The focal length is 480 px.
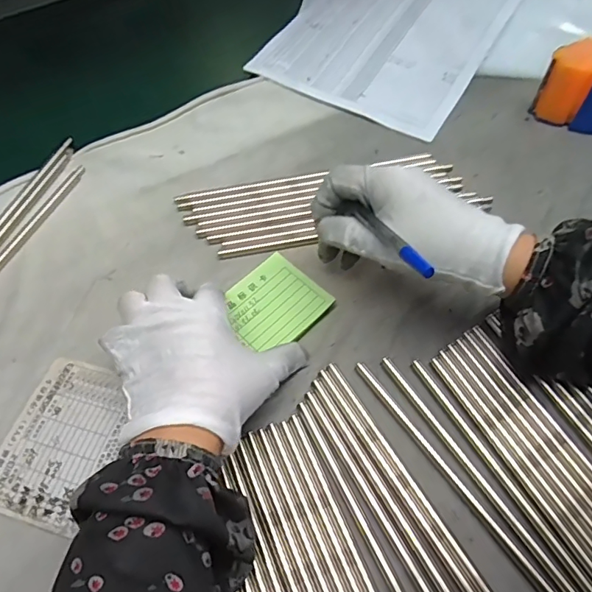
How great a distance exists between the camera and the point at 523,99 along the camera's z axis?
46.7 centimetres

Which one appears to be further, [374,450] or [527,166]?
[527,166]

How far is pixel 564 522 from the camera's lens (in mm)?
271

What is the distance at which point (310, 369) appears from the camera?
1.107 ft

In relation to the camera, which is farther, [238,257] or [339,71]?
[339,71]

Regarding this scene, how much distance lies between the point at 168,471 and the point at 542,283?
0.702 feet

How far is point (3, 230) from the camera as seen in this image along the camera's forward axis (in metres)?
0.424

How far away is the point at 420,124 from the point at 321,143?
0.314ft

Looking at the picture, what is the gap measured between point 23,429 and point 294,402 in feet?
0.610

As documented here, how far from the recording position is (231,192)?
0.427 meters

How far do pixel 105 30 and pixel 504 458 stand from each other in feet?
2.495

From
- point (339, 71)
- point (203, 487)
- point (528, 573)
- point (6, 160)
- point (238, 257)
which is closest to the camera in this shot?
point (203, 487)

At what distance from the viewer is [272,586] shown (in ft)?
0.876

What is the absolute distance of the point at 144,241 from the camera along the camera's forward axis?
0.412 metres

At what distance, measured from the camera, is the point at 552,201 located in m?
0.403

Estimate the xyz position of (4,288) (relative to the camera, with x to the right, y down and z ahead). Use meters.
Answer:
(-0.232, -0.005, 0.398)

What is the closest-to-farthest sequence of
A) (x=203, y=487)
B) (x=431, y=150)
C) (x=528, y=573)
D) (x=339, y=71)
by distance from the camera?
(x=203, y=487) → (x=528, y=573) → (x=431, y=150) → (x=339, y=71)

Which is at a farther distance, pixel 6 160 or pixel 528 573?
pixel 6 160

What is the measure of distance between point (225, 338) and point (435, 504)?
0.165 meters

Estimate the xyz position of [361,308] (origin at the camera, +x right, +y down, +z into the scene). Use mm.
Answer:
(49, 11, 354)

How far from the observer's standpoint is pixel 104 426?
0.323m

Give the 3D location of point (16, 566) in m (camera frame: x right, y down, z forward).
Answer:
(-0.169, 0.165, 0.287)

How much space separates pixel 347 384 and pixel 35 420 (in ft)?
0.708
